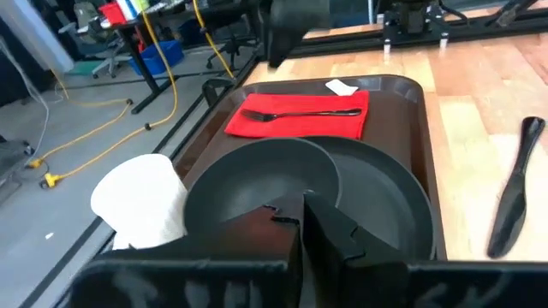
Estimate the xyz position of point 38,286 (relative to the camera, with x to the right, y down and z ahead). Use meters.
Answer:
(-1.217, 0.662, 1.400)

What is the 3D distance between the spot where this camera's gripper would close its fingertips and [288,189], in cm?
19.3

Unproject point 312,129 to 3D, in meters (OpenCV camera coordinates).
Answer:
(0.055, -0.042, 0.429)

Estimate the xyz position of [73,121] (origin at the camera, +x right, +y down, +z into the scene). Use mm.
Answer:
(-2125, -364, 2865)

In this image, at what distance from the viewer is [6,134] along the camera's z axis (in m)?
2.981

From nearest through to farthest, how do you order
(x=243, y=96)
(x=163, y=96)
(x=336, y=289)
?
1. (x=336, y=289)
2. (x=243, y=96)
3. (x=163, y=96)

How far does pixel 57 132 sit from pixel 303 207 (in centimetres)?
348.6

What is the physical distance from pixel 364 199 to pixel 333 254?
24.9 cm

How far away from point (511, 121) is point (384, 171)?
201mm

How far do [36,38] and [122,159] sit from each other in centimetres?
282.7

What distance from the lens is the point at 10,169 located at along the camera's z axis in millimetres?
2357

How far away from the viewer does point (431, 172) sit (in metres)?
0.295

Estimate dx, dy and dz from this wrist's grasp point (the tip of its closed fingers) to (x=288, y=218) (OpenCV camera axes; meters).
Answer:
(-0.007, -0.002, -0.031)

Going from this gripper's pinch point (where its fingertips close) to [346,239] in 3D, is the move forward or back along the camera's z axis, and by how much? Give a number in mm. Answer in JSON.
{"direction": "back", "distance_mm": 43}

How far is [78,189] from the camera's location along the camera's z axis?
6.391 ft

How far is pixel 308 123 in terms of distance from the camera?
1.454 ft

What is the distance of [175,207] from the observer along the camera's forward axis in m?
0.283

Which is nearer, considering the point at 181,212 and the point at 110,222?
the point at 110,222

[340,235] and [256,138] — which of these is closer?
[340,235]

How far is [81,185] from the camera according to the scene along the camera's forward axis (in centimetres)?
198.2

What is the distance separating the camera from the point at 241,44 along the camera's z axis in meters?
3.108

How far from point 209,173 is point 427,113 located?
1.078 ft

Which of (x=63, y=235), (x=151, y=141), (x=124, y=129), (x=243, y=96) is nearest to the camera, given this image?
(x=243, y=96)

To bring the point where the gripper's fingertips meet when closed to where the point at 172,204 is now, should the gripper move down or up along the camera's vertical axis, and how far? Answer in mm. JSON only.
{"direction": "down", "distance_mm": 29}

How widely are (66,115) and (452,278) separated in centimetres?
382.8

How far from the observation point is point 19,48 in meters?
3.451

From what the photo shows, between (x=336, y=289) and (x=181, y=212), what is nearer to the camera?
(x=336, y=289)
